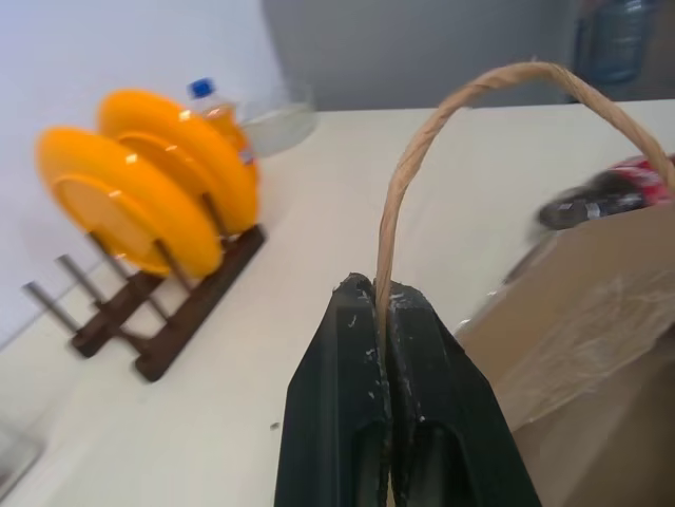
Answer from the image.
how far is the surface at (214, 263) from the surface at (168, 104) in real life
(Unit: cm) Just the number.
14.5
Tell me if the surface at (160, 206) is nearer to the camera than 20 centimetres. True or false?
False.
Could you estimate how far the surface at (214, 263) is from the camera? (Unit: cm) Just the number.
39.0
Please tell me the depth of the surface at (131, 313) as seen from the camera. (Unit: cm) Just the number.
43.1
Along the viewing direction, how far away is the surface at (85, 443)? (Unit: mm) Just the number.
334
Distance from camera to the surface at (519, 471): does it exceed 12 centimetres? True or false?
False.
